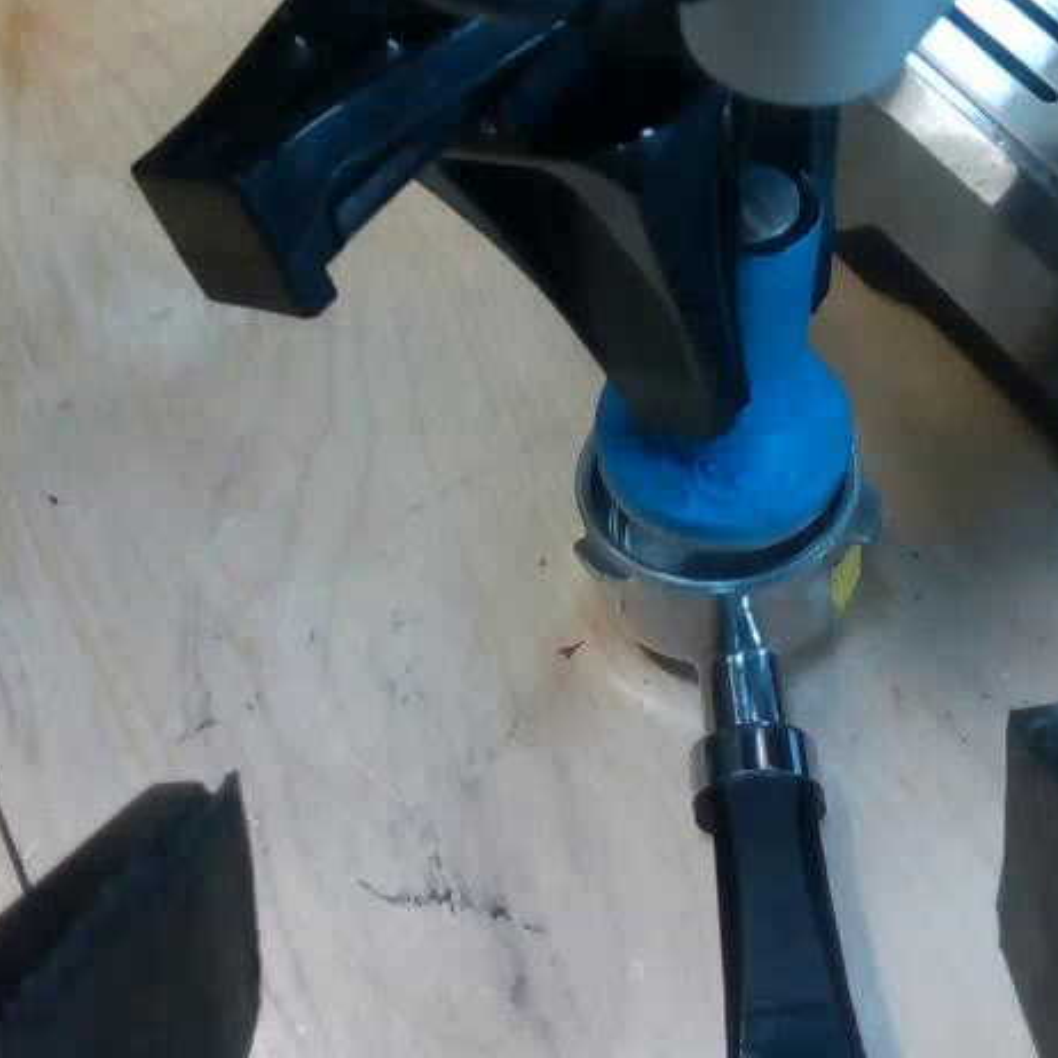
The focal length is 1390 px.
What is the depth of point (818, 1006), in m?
0.25
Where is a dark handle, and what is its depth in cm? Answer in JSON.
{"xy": [786, 990], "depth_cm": 24.7}
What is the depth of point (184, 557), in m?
0.33
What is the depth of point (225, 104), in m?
0.17
